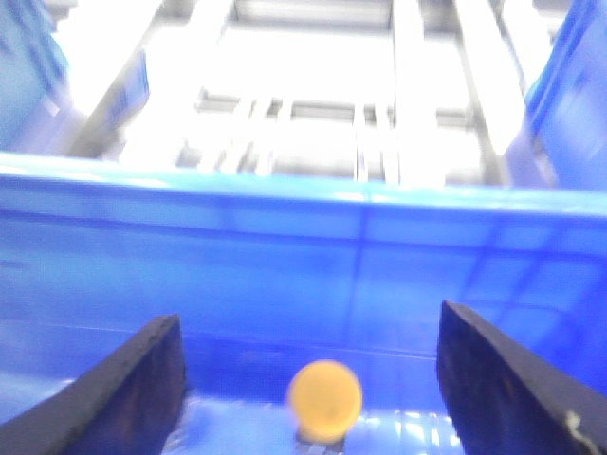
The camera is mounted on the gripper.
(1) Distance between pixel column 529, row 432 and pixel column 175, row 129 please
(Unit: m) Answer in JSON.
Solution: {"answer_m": 0.514}
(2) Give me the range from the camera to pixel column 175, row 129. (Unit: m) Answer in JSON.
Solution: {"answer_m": 0.536}
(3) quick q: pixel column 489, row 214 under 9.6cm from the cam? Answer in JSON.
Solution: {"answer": false}
